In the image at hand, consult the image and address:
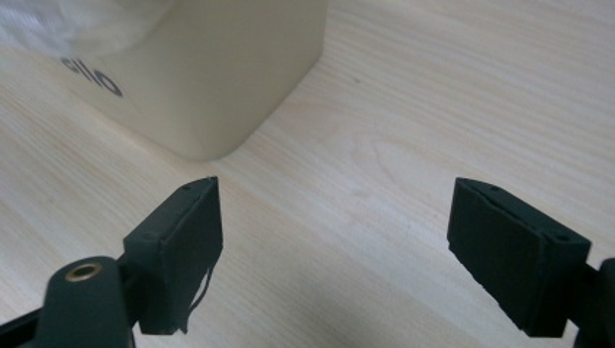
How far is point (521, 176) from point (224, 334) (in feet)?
0.59

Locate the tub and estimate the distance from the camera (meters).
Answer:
(209,80), 0.140 meters

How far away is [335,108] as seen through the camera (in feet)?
0.68

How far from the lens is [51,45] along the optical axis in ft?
0.34

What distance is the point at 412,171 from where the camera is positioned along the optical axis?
181 mm

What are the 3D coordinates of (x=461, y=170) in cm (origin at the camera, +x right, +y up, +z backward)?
(9.0, 0.2, -18.2)

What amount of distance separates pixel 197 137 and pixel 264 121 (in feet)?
0.16

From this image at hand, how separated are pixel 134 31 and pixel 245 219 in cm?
9.8

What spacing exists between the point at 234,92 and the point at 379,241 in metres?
0.10

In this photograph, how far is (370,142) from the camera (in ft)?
0.63

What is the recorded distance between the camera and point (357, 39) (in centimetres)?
24.3

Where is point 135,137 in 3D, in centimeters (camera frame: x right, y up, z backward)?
(-10.5, 2.3, -19.3)

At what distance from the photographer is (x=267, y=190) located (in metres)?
0.17

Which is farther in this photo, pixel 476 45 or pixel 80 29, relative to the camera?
pixel 476 45

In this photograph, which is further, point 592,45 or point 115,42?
point 592,45

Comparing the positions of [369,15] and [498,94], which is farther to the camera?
[369,15]

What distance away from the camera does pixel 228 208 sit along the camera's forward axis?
168mm

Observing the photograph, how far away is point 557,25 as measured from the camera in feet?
0.84
